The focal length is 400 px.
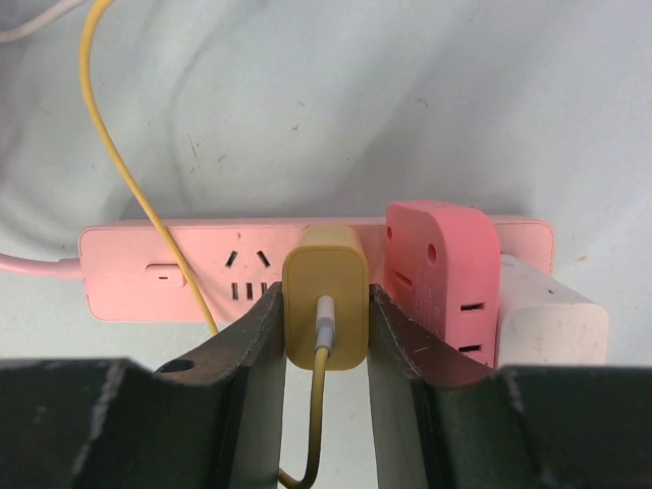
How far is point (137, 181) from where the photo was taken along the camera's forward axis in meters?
0.19

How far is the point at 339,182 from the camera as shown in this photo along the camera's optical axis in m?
0.19

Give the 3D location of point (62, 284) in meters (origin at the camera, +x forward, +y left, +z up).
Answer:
(0.201, 0.137, -0.019)

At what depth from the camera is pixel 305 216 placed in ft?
0.62

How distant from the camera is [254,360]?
7.9 centimetres

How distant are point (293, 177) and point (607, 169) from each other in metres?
0.14

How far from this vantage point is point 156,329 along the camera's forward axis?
0.20m

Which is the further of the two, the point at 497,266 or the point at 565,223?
the point at 565,223

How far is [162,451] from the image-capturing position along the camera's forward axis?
0.04 meters

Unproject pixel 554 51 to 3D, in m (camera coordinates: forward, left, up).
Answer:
(0.171, -0.098, 0.085)

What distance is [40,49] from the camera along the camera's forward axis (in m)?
0.18

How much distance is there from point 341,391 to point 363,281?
106mm

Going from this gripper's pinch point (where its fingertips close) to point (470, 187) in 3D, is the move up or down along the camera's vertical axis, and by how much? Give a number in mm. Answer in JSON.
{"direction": "up", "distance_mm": 44}

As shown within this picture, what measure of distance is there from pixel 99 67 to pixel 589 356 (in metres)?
0.22

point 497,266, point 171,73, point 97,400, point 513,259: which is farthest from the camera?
point 171,73

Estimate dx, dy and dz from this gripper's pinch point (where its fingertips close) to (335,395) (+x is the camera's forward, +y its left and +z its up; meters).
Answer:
(0.060, -0.004, -0.061)

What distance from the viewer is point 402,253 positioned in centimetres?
14.1

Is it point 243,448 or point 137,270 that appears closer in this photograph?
point 243,448

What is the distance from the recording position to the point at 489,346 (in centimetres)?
11.4

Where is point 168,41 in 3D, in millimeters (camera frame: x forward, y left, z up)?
(175, 72, 92)

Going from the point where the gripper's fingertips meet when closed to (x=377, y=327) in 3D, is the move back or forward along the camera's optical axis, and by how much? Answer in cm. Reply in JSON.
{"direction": "back", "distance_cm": 4.4}

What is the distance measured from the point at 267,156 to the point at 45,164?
10.7cm

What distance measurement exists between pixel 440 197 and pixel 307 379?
0.11 m

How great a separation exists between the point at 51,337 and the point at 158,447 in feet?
0.69

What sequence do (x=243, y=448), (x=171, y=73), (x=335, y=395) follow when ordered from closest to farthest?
1. (x=243, y=448)
2. (x=171, y=73)
3. (x=335, y=395)

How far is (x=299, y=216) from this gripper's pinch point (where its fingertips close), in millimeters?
53

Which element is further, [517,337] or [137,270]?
[137,270]
